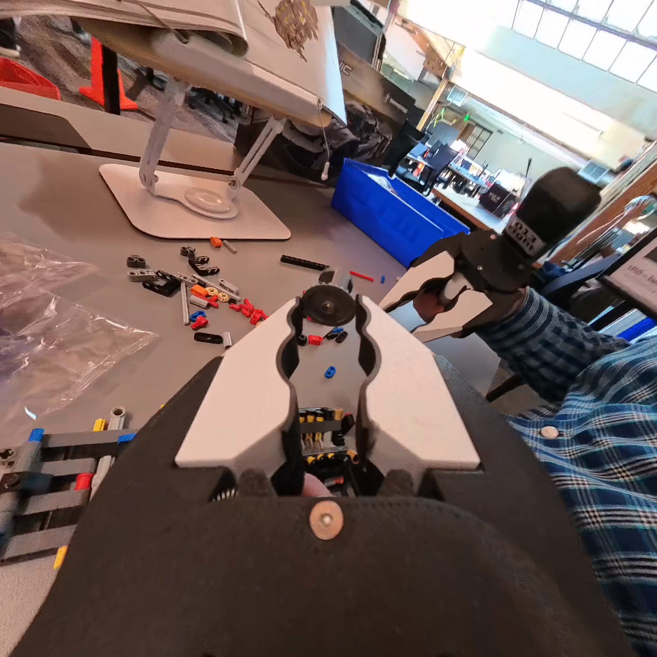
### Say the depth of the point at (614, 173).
about 486.9 cm

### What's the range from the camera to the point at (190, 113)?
about 307.2 cm

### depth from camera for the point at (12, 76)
about 155.3 cm

